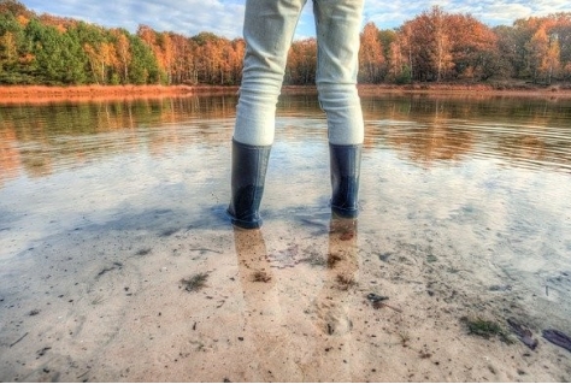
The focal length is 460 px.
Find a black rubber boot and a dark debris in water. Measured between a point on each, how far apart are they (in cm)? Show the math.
Black rubber boot: at (247, 183), depth ≈ 149.9 cm
Dark debris in water: at (484, 329), depth ≈ 99.2 cm
Difference in the image plane ≈ 64.4 cm
Depth difference = 149.9 - 99.2 = 50.7 cm
Distance = √(difference in the image plane² + depth difference²) = √(64.4² + 50.7²) = 82.0 cm
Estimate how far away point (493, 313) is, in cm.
104.0
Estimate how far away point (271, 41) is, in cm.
147.0
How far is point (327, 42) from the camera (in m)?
1.561
